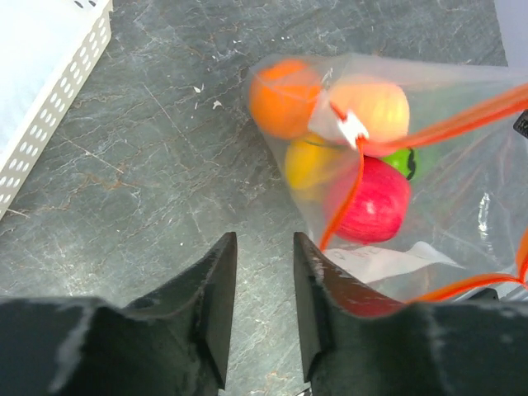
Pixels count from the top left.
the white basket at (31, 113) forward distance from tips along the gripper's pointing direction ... 0.107 metres
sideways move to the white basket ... left 0.162 metres
